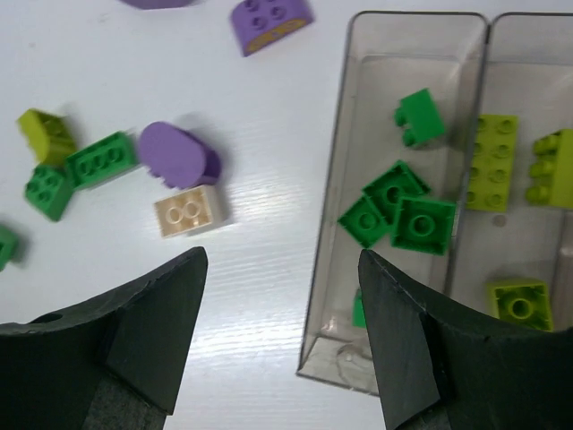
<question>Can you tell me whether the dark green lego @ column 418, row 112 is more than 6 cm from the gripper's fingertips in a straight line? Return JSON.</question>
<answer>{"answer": true}</answer>
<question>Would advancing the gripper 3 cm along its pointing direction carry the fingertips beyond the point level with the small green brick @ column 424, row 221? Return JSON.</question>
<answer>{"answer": false}</answer>
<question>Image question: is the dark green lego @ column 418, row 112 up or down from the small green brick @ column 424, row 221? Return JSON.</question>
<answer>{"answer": "up"}</answer>
